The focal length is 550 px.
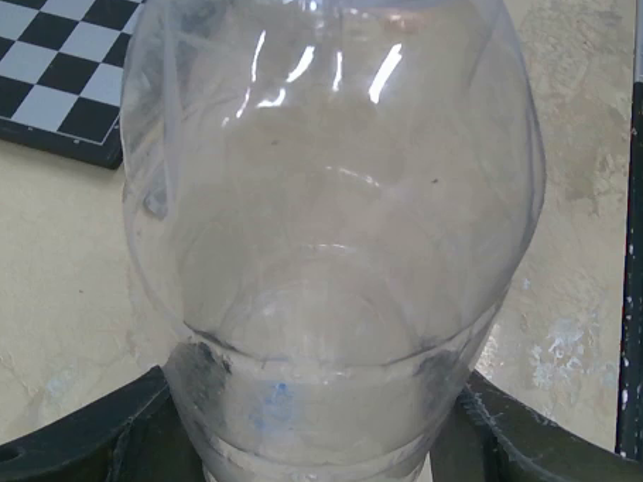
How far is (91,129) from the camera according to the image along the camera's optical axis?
40.9 centimetres

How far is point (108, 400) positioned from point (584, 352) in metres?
0.340

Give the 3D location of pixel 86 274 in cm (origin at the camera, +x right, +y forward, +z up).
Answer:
(-15.7, 37.7, -2.3)

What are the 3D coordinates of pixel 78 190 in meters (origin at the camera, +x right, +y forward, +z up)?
(-0.175, 0.408, 0.036)

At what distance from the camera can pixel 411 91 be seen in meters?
0.378

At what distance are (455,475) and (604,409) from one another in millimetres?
295

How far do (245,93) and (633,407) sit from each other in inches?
12.58

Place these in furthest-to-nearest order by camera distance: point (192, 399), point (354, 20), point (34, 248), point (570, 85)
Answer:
point (570, 85) → point (354, 20) → point (34, 248) → point (192, 399)

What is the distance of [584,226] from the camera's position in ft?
1.332

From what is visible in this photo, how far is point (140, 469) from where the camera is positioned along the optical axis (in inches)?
3.46

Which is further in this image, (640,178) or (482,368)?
(640,178)

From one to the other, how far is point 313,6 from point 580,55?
254 millimetres

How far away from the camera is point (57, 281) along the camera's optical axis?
0.373m

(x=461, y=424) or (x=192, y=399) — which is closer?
(x=461, y=424)

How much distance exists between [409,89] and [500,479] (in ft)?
1.105

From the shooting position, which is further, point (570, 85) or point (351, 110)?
point (570, 85)

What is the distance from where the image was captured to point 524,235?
395 millimetres

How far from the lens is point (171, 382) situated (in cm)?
10.9

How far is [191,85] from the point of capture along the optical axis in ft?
1.161

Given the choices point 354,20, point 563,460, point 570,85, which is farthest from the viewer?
point 570,85

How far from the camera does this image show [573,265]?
390 millimetres

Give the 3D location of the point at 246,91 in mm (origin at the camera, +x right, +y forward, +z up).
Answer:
(-47, 353, 94)

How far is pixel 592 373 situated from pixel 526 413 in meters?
0.304
